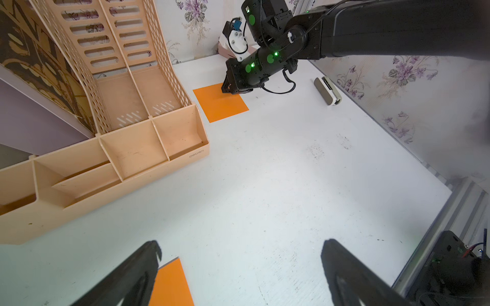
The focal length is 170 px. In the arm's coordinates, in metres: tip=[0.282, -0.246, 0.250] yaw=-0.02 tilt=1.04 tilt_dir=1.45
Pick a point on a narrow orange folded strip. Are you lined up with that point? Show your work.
Narrow orange folded strip: at (170, 284)
Spot straight below the gripper: (219, 260)
Error right in the image ≈ -0.073 m
Error up in the image ≈ -0.030 m
Image right, in the arm's axes = (cos(yaw), sin(yaw)) = (cos(-0.02), sin(-0.02)) = (1.000, -0.020)
Image up, in the arm's axes = (-sin(yaw), cos(yaw)) = (0.020, 1.000)
Move = error right × image right + error up × image up = -0.073 × (1.000, -0.020) + (-0.030) × (0.020, 1.000) = (-0.074, -0.029) m
New position = tip + move = (0.282, -0.246) + (-0.074, -0.029) = (0.208, -0.275) m
Length of the move = √((-0.074)² + (-0.029)²) = 0.079 m
Lined up (within 0.02 m)? 0.079 ≥ 0.02, so no
